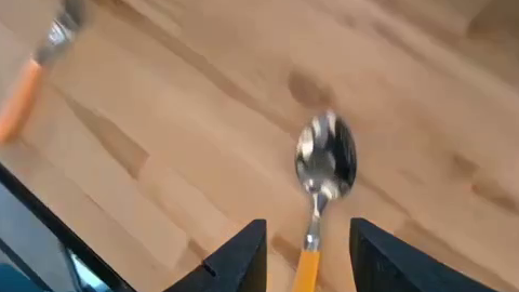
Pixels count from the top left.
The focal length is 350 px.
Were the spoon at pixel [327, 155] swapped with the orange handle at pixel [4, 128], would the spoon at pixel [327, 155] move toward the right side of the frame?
no

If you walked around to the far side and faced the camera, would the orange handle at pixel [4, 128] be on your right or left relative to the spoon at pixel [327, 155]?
right

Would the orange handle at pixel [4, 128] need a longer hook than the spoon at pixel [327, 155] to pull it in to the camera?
yes

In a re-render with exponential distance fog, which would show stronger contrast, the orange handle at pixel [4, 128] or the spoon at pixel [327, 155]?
the spoon

